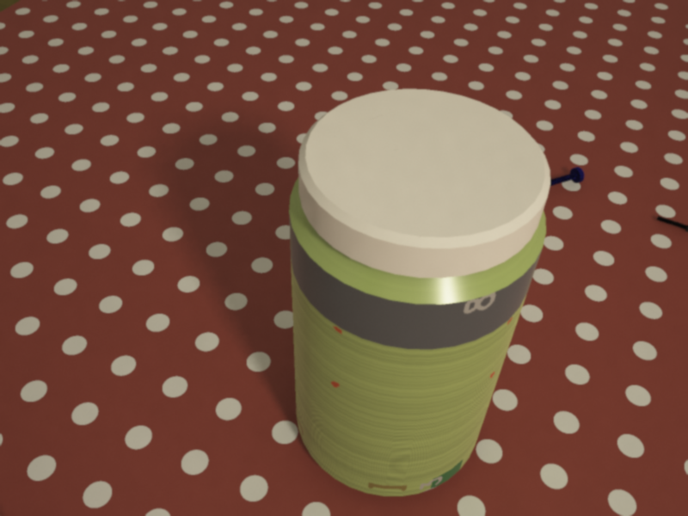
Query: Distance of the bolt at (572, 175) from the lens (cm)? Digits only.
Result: 40.7
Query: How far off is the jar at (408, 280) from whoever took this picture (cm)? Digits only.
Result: 18.2
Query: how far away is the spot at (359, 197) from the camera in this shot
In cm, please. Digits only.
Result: 18.1
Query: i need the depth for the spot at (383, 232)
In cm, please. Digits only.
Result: 17.3
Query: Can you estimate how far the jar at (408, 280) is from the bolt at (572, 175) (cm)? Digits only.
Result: 26.1
